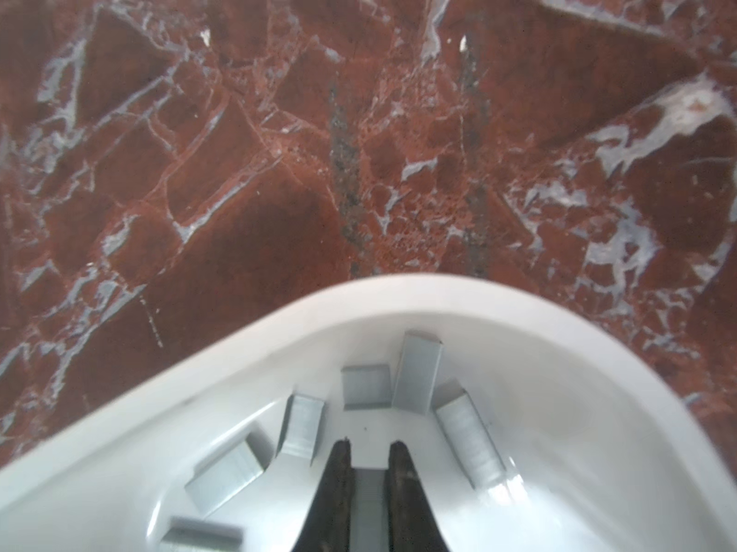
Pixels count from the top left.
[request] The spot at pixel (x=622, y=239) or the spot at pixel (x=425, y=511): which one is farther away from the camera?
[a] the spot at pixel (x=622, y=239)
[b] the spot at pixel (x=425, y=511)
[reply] a
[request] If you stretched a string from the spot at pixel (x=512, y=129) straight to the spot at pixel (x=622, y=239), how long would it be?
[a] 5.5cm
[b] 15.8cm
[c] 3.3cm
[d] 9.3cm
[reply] a
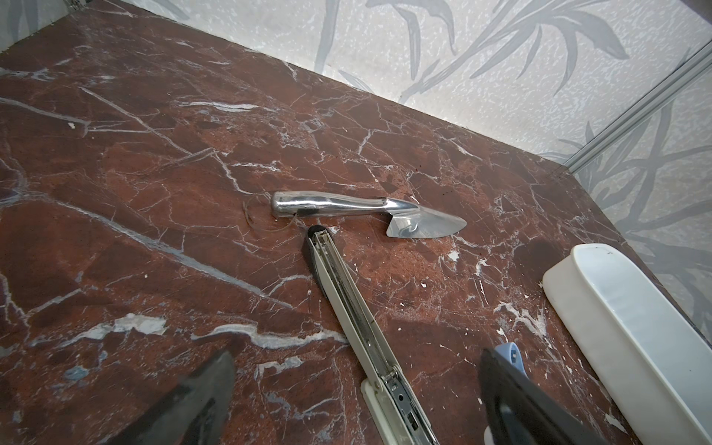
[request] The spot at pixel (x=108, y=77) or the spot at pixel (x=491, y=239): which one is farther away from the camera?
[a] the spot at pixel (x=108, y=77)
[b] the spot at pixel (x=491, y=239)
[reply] b
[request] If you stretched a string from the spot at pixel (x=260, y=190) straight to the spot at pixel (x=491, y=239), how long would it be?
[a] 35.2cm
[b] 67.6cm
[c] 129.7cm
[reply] a
